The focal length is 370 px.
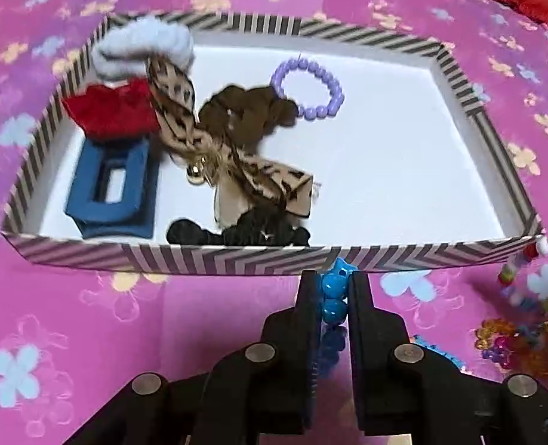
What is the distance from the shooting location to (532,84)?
36.7 centimetres

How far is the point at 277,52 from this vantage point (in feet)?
1.04

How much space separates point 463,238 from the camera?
23.2 cm

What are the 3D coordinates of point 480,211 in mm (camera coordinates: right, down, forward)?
(154, -6, 245)

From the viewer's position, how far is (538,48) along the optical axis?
1.448ft

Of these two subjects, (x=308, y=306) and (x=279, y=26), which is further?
(x=279, y=26)

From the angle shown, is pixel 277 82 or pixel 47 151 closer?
pixel 47 151

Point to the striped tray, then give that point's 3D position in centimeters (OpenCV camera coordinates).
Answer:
(241, 255), at (-1.6, 1.6, 17.7)

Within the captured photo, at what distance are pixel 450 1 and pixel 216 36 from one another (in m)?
0.42

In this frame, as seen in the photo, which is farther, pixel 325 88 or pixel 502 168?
pixel 325 88

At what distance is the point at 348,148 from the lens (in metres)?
0.26

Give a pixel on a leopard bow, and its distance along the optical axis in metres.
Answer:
[217, 145], 0.227 metres

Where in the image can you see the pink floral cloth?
(8, 324)

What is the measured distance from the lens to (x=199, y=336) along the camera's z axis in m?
0.19

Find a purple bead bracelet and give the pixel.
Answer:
[310, 87]

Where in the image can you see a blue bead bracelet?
[333, 303]

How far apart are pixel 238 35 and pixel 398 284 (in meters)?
0.25

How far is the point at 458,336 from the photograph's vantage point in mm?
195

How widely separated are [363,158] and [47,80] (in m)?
0.29

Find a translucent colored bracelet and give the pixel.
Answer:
(519, 342)

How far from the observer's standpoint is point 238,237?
192mm

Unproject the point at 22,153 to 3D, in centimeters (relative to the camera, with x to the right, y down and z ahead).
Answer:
(-20.0, -4.7, 23.5)

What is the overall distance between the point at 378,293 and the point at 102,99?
8.11 inches
